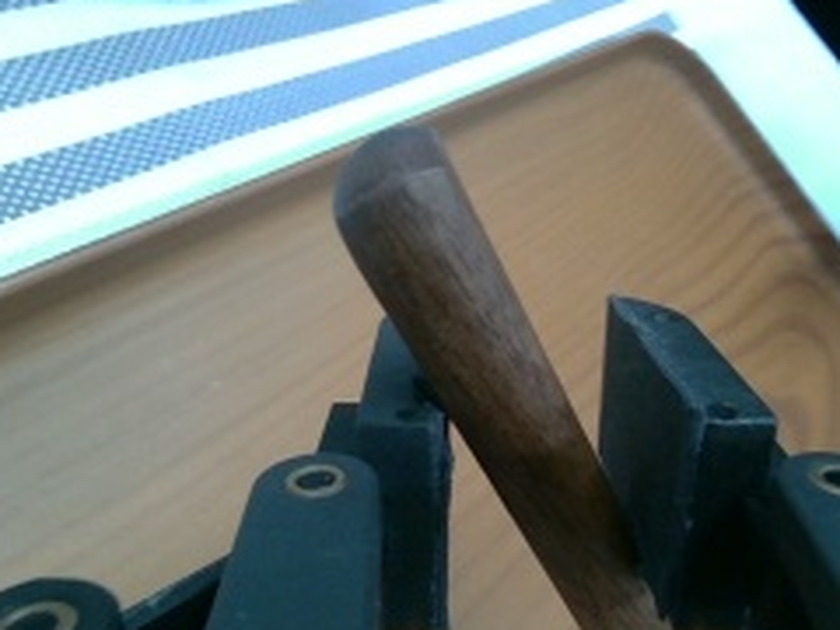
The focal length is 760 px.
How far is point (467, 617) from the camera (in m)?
0.160
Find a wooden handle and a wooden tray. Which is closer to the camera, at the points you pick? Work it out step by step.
Wooden handle: pixel (484, 397), depth ≈ 7.8 cm
Wooden tray: pixel (36, 435), depth ≈ 12.8 cm
Depths: 7.8 < 12.8
Answer: wooden handle
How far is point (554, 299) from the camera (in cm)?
21.9
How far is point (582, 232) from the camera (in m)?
0.241
